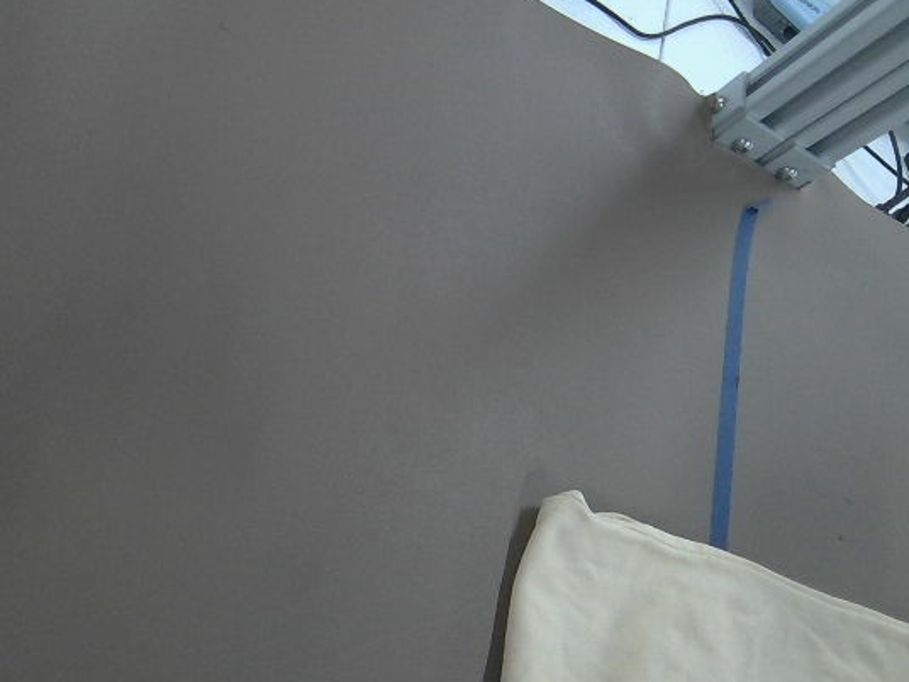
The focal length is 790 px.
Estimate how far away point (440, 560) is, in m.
0.290
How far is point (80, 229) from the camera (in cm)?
27.7
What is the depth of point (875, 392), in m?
0.416
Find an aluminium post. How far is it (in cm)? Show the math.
Position in the image: (808, 102)
Edges: (799, 32), (876, 136)
Size in the image = √((876 − 799)² + (136 − 32)²) = 129 px
Real size ≈ 6.6 cm
Depth = focal length × real size ÷ size in the image = 790 × 6.6 ÷ 129 = 40.4 cm
